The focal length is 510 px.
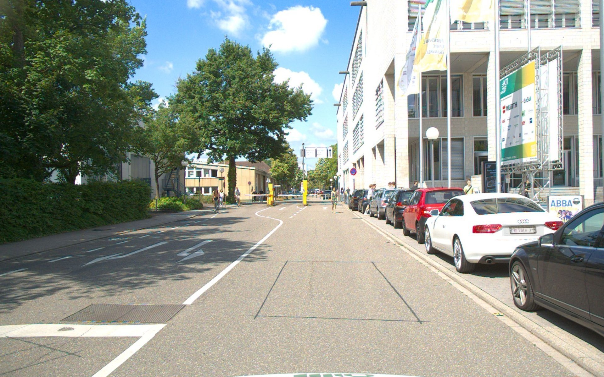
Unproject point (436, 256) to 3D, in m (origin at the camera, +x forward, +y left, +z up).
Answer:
(11.73, -2.98, -1.57)

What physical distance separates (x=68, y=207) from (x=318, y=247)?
37.1 ft

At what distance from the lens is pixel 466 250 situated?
909 centimetres

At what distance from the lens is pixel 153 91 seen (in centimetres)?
3381

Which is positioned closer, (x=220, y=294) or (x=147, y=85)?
(x=220, y=294)

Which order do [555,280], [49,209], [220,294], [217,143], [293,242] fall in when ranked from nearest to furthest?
1. [555,280]
2. [220,294]
3. [293,242]
4. [49,209]
5. [217,143]

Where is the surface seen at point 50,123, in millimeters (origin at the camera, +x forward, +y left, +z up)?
(18405, 9289, 2125)

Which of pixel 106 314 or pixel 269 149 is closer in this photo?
pixel 106 314

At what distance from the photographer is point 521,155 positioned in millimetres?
16932

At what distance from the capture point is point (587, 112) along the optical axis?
98.0ft

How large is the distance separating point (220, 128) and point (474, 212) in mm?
49051

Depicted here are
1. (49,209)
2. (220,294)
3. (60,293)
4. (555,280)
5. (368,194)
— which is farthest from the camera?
(368,194)

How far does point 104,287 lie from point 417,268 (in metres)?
5.91

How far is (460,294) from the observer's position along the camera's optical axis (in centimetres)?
771

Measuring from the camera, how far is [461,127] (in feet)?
116

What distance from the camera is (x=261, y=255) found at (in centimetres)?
1235

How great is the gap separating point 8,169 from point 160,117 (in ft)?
73.6

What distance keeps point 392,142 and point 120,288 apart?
95.2ft

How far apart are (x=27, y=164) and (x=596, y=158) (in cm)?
3494

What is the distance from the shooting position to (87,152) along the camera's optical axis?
22407mm

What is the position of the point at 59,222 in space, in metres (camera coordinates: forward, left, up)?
(19.68, 9.57, -1.36)

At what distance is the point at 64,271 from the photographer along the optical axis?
10988 mm
